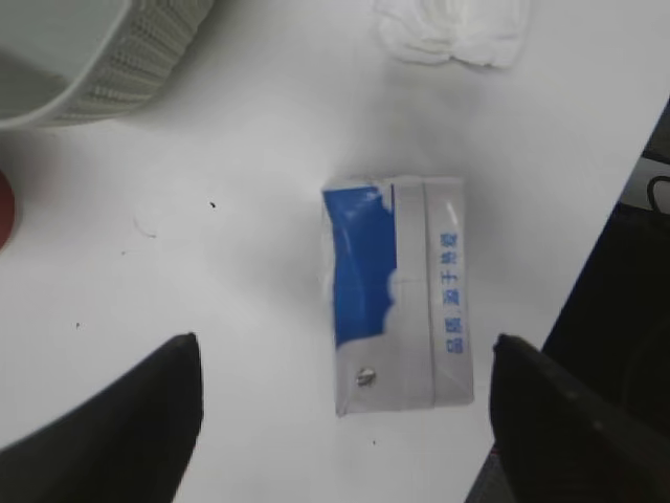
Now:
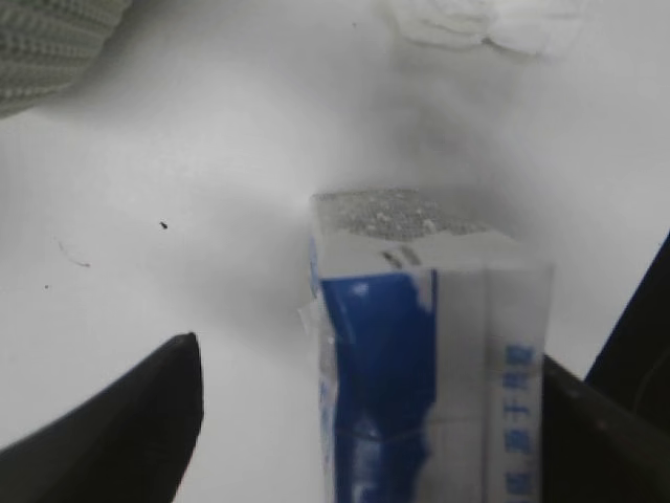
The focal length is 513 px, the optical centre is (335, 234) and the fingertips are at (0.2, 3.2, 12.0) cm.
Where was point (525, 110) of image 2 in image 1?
[486, 110]
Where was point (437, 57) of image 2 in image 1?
[418, 71]
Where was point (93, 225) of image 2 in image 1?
[159, 205]
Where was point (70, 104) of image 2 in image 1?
[147, 114]
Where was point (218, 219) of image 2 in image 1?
[253, 200]
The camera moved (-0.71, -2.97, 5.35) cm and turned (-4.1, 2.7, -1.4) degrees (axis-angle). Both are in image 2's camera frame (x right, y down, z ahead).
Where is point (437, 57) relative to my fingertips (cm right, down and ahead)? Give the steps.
In image 1: (418, 71)
Lens distortion: small
With the camera's turn undone = (418, 71) rotated by (4.1, -2.7, 1.4) degrees = (400, 33)
Shift in x = 400 − 437 = -37 px
Pixels from centre = 400 − 335 = 65 px
Depth = (focal length × move right − pixels from centre × move ahead) ÷ shift = (513 × (-0.71) − 65 × 5.35) ÷ (-37) = (-364.23 − 347.75) ÷ (-37) = -711.98 ÷ (-37) = 19.2 cm
Right of the camera = (x − centre x) × depth ÷ focal length = (437 − 335) × 19.2 ÷ 513 = 3.8 cm
Down from the camera = (y − centre y) × depth ÷ focal length = (57 − 234) × 19.2 ÷ 513 = -6.6 cm
From the fingertips = (right, down, depth) − fingertips = (3.8, -6.6, 19.2) − (0.2, 3.2, 12.0) = (3.6, -9.8, 7.2) cm
If I closed now, would that point be between the fingertips? no
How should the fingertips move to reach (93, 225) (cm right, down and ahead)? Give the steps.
In image 1: (159, 205)
Lens distortion: small
With the camera's turn undone = (159, 205) rotated by (4.1, -2.7, 1.4) degrees = (131, 162)
Shift in y = 162 − 225 = -63 px
Pixels from centre = 162 − 234 = -72 px
Depth = (focal length × move down − pixels from centre × move ahead) ÷ shift = (513 × (-2.97) − (-72) × 5.35) ÷ (-63) = (-1523.61 − (-385.2)) ÷ (-63) = -1138.41 ÷ (-63) = 18.1 cm
Right of the camera = (x − centre x) × depth ÷ focal length = (93 − 335) × 18.1 ÷ 513 = -8.5 cm
Down from the camera = (y − centre y) × depth ÷ focal length = (225 − 234) × 18.1 ÷ 513 = -0.3 cm
From the fingertips = (right, down, depth) − fingertips = (-8.5, -0.3, 18.1) − (0.2, 3.2, 12.0) = (-8.7, -3.5, 6.1) cm
If I closed now, would that point be between the fingertips? no
